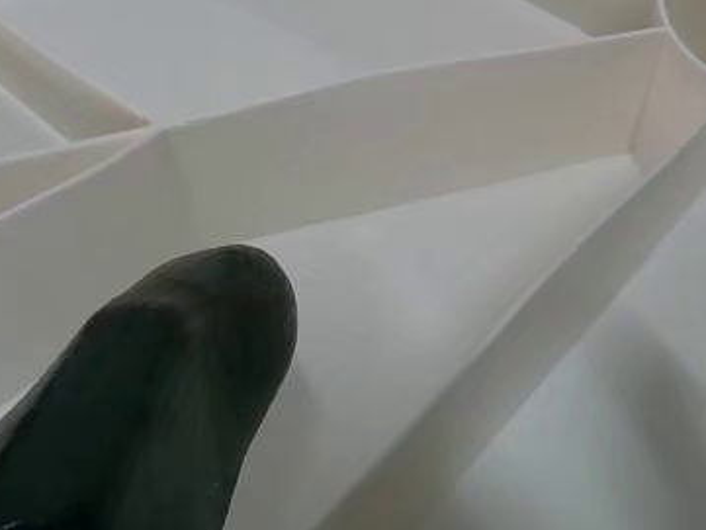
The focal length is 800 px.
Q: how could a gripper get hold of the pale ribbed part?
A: pinch one of the thin raised walls
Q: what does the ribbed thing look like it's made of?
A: it looks like smooth, molded white plastic.
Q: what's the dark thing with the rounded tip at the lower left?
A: probably a gripper finger
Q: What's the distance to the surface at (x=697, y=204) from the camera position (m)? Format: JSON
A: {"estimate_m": 0.157}
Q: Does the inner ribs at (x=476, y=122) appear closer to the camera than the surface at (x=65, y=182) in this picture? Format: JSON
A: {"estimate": false}
